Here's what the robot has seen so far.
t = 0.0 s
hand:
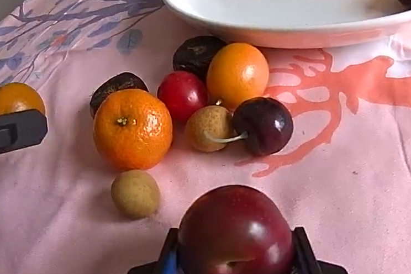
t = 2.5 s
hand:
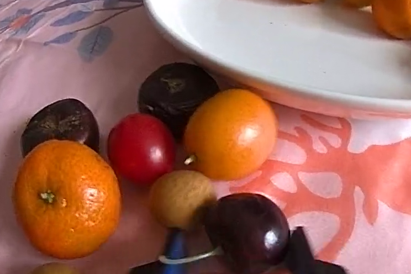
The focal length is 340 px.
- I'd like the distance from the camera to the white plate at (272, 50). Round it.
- about 0.19 m
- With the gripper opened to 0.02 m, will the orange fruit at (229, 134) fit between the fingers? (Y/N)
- N
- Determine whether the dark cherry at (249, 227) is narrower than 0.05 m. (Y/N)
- Y
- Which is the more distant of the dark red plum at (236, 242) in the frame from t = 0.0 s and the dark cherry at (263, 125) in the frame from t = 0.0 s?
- the dark cherry
